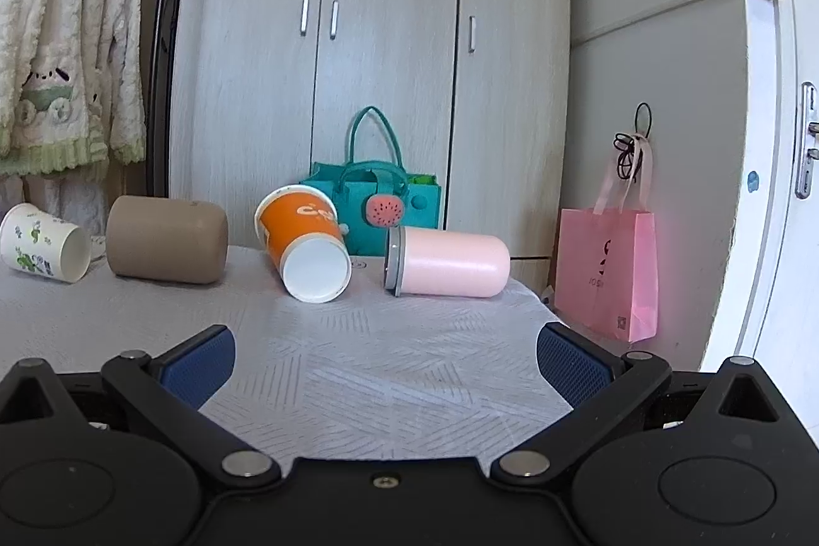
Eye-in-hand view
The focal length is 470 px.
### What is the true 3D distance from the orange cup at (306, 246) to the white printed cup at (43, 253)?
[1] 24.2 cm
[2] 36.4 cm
[1] 24.2 cm

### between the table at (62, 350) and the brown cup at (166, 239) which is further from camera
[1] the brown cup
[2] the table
[1] the brown cup

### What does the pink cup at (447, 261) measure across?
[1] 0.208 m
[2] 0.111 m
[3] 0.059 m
[3] 0.059 m

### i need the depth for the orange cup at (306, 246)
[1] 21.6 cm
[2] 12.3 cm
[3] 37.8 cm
[3] 37.8 cm

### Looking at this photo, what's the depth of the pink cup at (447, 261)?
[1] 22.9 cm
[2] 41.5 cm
[2] 41.5 cm

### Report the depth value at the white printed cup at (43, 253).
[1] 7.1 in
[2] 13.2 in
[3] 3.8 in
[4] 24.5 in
[2] 13.2 in

